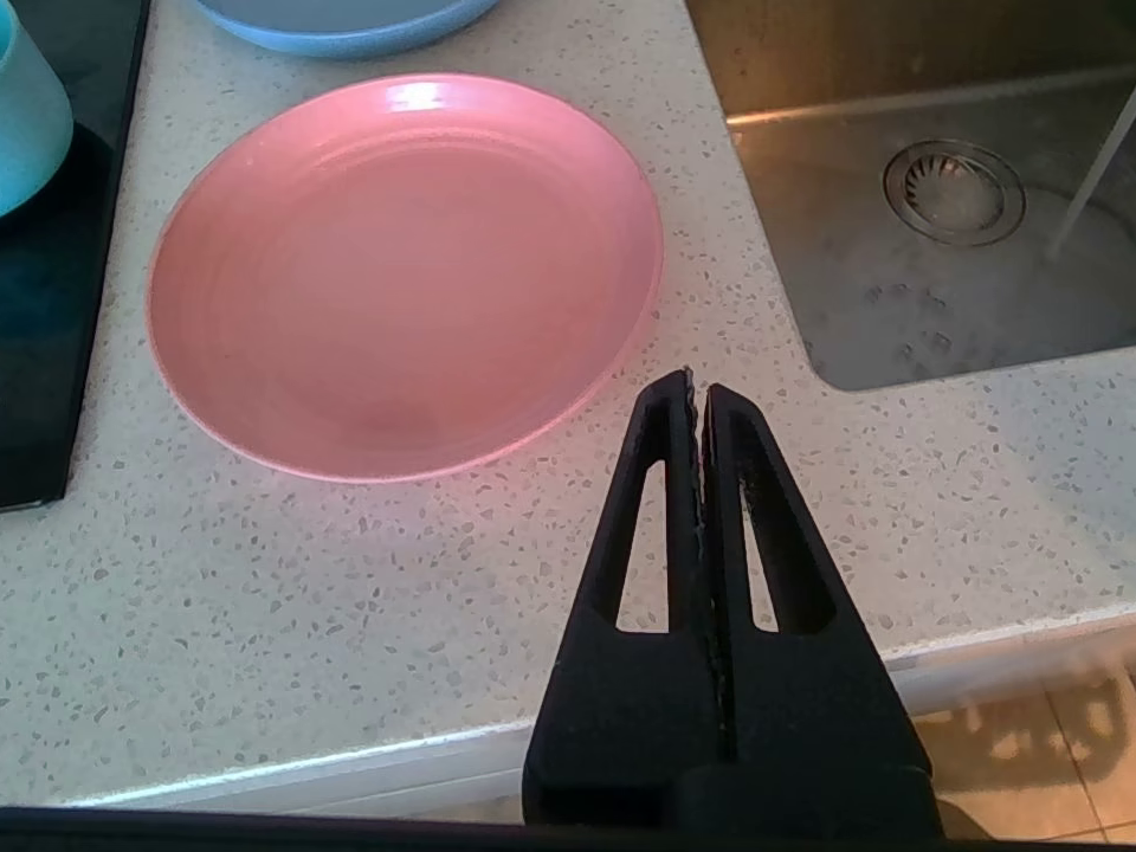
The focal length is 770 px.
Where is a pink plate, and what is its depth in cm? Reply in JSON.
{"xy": [406, 272], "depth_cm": 34.3}
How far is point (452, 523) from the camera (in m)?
0.288
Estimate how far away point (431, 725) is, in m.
0.253
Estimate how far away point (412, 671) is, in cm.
26.2
